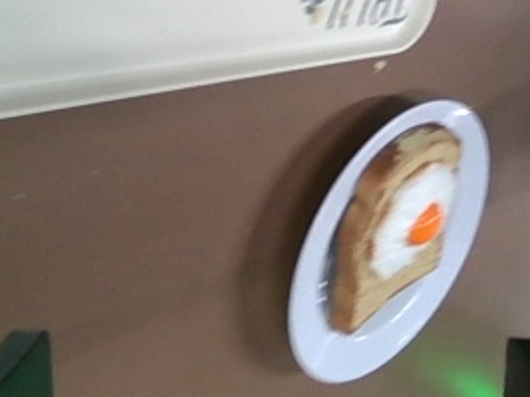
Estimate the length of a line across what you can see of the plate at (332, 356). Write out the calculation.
True size ≈ 21.9 cm
Edges: (318, 380), (458, 101)
Size in pixels = √((458 - 318)² + (380 - 101)²) = 312 px
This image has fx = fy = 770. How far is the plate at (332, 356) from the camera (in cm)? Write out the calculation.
Distance from the camera = focal length · true size / size in pixels = 770 · 21.9 / 312 = 54.0 cm
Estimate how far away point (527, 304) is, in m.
0.884
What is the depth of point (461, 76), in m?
0.612
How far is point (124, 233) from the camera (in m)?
0.406
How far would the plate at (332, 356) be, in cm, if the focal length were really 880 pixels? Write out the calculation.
Distance from the camera = focal length · true size / size in pixels = 880 · 21.9 / 312 = 61.8 cm
